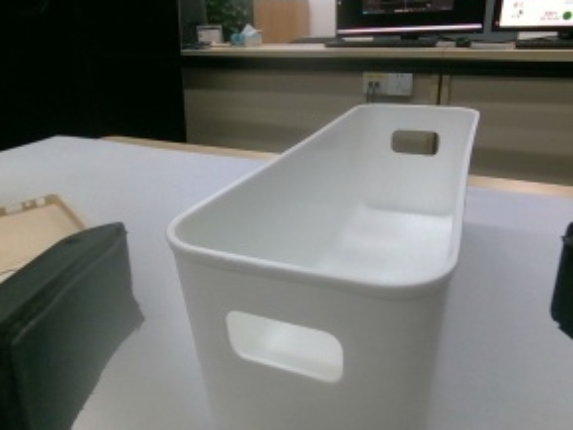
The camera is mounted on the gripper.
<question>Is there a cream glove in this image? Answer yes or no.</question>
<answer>no</answer>
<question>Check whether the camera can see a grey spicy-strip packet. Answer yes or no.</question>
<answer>no</answer>
